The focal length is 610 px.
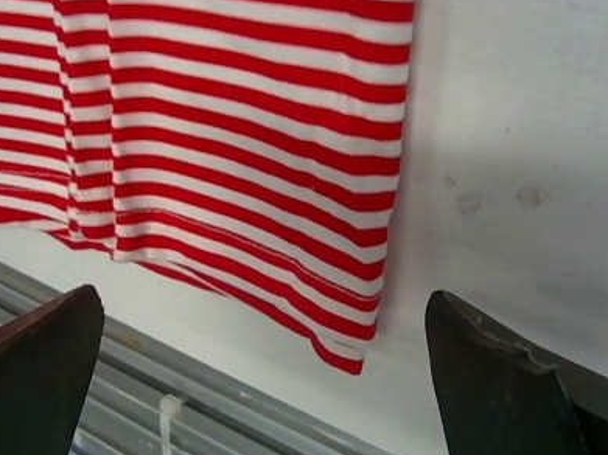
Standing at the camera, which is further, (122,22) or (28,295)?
(28,295)

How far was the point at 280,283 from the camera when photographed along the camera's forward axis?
0.190 m

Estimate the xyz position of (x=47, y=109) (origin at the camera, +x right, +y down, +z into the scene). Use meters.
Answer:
(-0.091, -0.042, 0.213)

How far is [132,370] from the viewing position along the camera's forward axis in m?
0.283

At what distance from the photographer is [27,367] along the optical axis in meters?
0.105

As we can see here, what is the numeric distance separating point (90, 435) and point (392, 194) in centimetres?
24.7

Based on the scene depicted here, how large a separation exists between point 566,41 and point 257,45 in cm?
7.6

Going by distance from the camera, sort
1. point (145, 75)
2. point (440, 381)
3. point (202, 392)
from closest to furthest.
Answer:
point (440, 381)
point (145, 75)
point (202, 392)

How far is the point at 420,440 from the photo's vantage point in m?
0.200

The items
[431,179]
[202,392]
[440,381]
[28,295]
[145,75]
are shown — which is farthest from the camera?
[28,295]

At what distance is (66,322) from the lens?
12.4 centimetres

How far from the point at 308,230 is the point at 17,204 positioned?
13.4 centimetres

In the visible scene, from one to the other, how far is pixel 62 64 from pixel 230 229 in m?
0.074

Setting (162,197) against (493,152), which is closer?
(493,152)

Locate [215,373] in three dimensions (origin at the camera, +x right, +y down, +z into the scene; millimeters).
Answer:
(-37, 60, 250)

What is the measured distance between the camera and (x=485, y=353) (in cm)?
10.6

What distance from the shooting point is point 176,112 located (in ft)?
0.606

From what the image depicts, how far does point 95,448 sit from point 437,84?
10.82 inches

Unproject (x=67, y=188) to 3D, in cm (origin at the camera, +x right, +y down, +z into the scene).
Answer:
(-8.7, -1.4, 22.2)

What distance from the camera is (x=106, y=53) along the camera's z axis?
18.7 cm

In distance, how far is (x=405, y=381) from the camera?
7.62 inches

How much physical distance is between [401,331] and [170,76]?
0.340ft

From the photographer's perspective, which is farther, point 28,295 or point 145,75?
point 28,295
